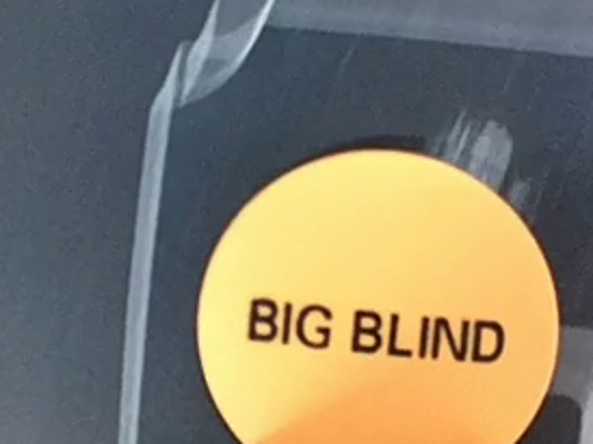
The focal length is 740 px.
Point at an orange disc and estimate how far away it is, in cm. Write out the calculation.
Position in the image: (379, 312)
Edges: (234, 433), (521, 217)
Size in pixels = √((521 - 234)² + (433 - 217)²) = 359 px
True size ≈ 4.9 cm
Depth = focal length · true size / size in pixels = 740 · 4.9 / 359 = 10.1 cm
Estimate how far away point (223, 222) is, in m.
0.102
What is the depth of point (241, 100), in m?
0.106
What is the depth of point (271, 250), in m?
0.097
